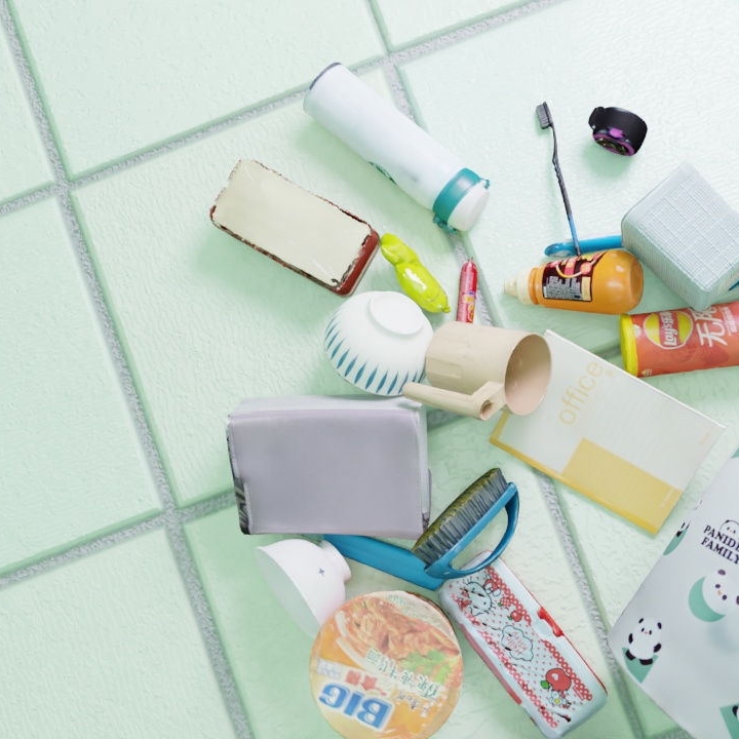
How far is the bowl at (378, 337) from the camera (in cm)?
97.6
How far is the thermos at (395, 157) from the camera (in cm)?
102.3
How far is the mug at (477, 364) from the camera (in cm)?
94.5
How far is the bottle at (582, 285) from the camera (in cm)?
99.1
